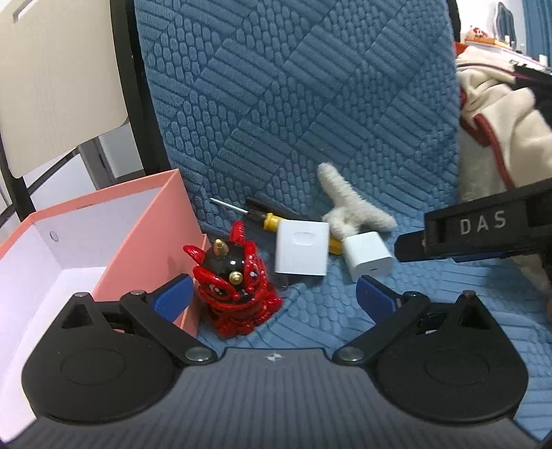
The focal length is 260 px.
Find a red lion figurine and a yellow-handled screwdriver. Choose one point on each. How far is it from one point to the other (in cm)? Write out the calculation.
Red lion figurine: pixel (240, 298), depth ≈ 18.9 cm
Yellow-handled screwdriver: pixel (269, 220), depth ≈ 27.7 cm
Offset across the image ≈ 6.1 cm
Depth offset = 27.7 - 18.9 = 8.8 cm
Distance = √(offset across the image² + depth offset²) = √(6.1² + 8.8²) = 10.7 cm
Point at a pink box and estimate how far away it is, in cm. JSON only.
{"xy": [133, 240], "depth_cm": 15.6}
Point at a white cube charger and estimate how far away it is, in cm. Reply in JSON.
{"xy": [366, 255], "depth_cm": 23.9}
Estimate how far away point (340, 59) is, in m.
0.22
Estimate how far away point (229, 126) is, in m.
0.25
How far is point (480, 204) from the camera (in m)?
0.08
